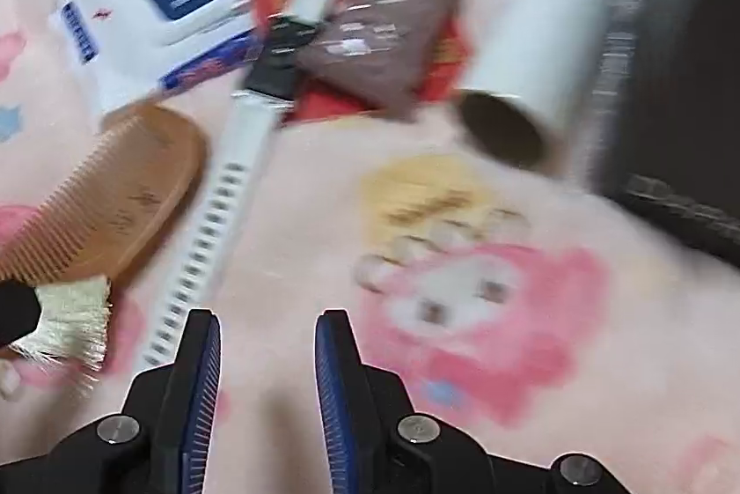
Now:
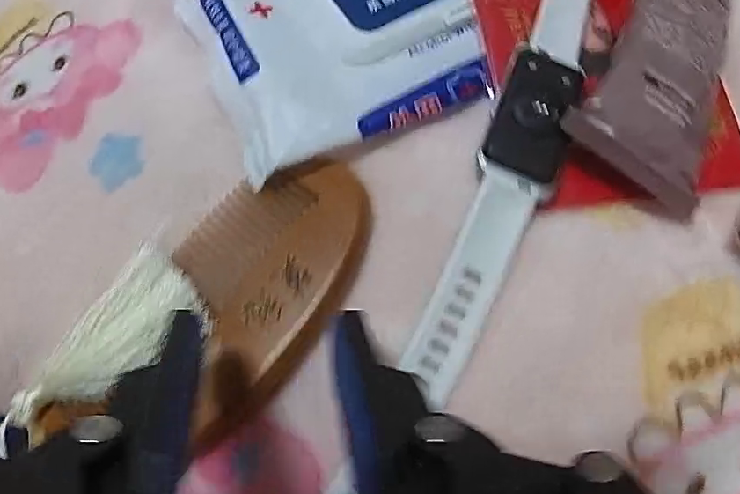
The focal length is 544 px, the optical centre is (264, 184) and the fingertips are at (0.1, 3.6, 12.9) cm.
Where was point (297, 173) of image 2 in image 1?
[123, 117]
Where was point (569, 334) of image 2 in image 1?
[307, 200]
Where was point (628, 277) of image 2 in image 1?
[354, 158]
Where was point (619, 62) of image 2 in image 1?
[349, 14]
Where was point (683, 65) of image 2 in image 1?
[399, 7]
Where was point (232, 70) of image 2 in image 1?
[80, 56]
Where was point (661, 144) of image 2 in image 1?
[376, 63]
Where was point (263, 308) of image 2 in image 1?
[122, 222]
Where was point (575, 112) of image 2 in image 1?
[307, 51]
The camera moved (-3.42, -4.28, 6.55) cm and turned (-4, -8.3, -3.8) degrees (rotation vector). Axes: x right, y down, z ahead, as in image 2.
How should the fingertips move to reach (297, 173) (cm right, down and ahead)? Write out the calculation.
In image 1: (123, 117)
Lens distortion: small
Corrected for the turn = (123, 117) rotated by (4, 8.3, 3.8) degrees = (209, 74)
Parallax in y = 74 − 173 = -99 px
Pixels from centre = 74 − 184 = -110 px
Depth = (focal length × move down − pixels from centre × move ahead) ÷ parallax = (544 × (-4.28) − (-110) × 6.55) ÷ (-99) = (-2328.32 − (-720.5)) ÷ (-99) = -1607.82 ÷ (-99) = 16.2 cm
Right of the camera = (x − centre x) × depth ÷ focal length = (297 − 264) × 16.2 ÷ 544 = 1.0 cm
Down from the camera = (y − centre y) × depth ÷ focal length = (173 − 184) × 16.2 ÷ 544 = -0.3 cm
Offset = (right, down, depth) − fingertips = (1.0, -0.3, 16.2) − (0.1, 3.6, 12.9) = (0.9, -3.9, 3.3) cm
Between the fingers? no
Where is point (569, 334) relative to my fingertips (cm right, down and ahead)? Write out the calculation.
In image 1: (307, 200)
Lens distortion: too large to triangulate
Depth by eye ≈ 11.5 cm
Right of the camera ≈ 7.5 cm
Down from the camera ≈ 3.7 cm
Offset = (right, down, depth) − fingertips = (7.5, 3.7, 11.5) − (0.1, 3.6, 12.9) = (7.4, 0.1, -1.4) cm
Between the fingers? no
